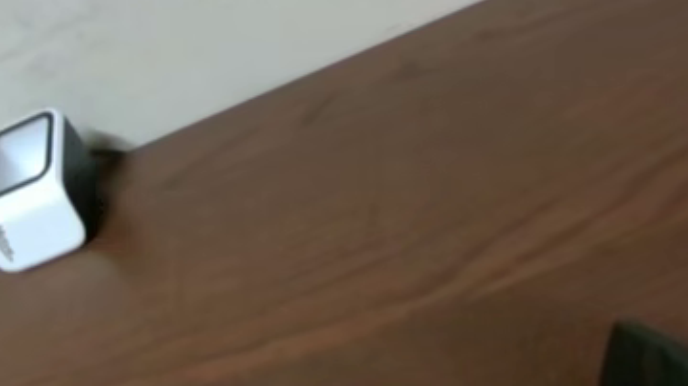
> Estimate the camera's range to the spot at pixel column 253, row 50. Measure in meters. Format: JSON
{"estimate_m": 0.580}
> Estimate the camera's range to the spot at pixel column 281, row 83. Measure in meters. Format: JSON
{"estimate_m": 0.602}
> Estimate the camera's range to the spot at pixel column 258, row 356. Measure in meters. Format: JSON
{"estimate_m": 0.336}
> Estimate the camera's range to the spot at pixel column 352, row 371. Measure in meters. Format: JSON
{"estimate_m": 0.307}
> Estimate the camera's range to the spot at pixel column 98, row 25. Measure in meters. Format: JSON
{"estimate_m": 0.543}
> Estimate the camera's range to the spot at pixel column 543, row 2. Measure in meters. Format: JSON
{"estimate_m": 0.539}
